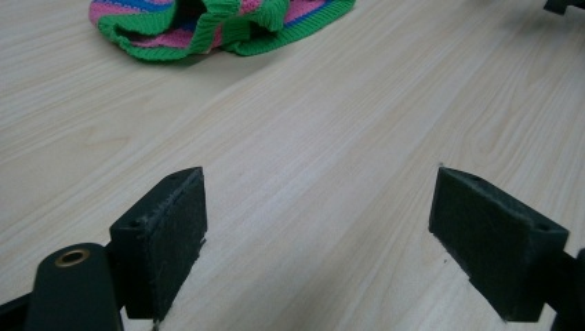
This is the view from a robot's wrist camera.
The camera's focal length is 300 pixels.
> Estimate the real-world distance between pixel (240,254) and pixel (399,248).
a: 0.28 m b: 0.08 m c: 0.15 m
b
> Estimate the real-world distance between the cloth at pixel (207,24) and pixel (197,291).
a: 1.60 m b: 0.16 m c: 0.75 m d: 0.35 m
b
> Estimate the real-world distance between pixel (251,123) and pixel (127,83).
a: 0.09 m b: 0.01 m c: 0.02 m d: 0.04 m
a
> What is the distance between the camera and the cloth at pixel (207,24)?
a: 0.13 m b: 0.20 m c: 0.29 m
b
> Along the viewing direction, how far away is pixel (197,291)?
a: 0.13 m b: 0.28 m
a
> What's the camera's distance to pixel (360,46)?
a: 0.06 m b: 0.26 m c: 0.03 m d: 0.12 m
b
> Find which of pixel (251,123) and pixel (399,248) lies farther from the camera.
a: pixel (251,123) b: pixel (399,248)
a
